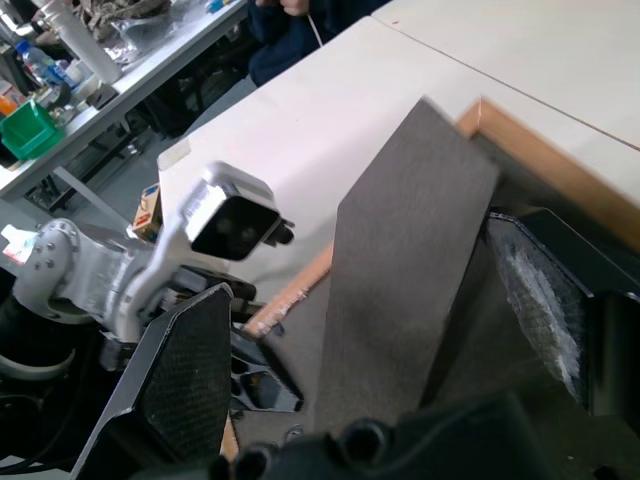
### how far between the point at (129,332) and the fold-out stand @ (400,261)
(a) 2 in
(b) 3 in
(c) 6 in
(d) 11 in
c

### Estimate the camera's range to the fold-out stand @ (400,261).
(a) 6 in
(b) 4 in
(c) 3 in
b

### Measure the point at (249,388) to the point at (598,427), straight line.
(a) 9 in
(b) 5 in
b

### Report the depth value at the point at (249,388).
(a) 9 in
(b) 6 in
b

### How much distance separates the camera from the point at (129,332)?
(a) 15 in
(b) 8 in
b

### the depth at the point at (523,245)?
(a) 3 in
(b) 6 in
a

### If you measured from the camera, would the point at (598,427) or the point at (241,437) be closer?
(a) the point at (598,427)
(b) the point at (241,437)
a

